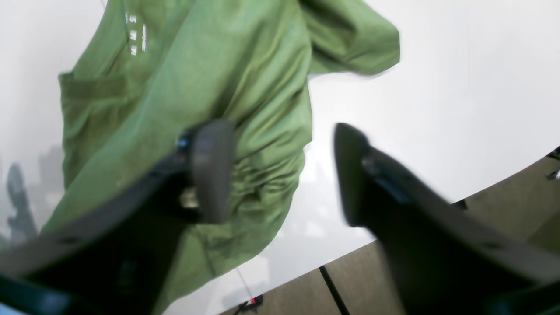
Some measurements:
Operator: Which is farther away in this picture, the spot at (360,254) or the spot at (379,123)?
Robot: The spot at (360,254).
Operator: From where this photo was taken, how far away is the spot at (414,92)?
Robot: Roughly 27.7 centimeters.
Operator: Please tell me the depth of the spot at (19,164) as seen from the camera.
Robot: Roughly 23.9 centimeters.
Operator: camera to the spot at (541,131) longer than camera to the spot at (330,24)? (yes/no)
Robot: Yes.
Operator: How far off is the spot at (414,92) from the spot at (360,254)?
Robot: Roughly 97.7 centimeters.
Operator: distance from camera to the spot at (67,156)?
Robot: Roughly 23.8 centimeters.
